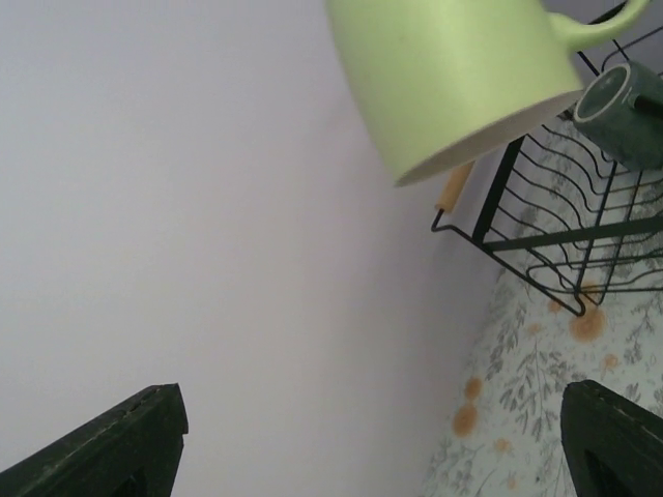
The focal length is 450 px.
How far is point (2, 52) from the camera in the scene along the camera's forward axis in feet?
1.294

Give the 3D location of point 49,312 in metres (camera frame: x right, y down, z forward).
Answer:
(-0.235, 0.053, 0.387)

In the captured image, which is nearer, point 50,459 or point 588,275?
point 50,459

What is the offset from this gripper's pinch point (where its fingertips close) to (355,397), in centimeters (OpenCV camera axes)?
(2.0, 13.2, 40.7)

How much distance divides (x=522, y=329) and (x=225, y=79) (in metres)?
0.444

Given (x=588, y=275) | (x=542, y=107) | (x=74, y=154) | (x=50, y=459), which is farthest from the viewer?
(x=588, y=275)

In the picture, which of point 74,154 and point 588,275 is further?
point 588,275

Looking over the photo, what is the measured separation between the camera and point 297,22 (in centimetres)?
52.6

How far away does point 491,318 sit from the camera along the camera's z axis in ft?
1.925

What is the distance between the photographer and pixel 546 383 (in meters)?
0.456

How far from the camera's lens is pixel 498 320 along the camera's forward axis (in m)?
0.573

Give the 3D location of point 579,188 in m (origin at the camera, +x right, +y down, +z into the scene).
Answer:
(0.324, -0.078, 0.563)

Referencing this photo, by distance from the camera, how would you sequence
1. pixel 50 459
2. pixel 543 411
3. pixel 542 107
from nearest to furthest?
pixel 50 459 → pixel 542 107 → pixel 543 411

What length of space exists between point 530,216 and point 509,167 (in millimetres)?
199

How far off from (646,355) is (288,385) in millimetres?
343

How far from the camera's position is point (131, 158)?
428 millimetres

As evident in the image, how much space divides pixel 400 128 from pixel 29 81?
0.384 meters

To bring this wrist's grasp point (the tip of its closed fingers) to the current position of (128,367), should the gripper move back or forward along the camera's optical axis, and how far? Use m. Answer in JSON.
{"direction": "forward", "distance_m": 0.312}

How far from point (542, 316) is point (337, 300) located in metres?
0.244

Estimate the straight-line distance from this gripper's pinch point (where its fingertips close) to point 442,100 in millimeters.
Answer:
104

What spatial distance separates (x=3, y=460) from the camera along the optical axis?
36.4 cm

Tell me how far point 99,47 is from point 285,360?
13.77 inches

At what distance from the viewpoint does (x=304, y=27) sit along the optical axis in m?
0.529

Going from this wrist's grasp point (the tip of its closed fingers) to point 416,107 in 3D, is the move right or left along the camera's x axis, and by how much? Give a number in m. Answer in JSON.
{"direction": "right", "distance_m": 0.022}

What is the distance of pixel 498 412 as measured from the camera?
1.605 feet

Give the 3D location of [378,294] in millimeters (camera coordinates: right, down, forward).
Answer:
(57, 55, 531)

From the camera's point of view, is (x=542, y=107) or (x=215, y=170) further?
(x=215, y=170)
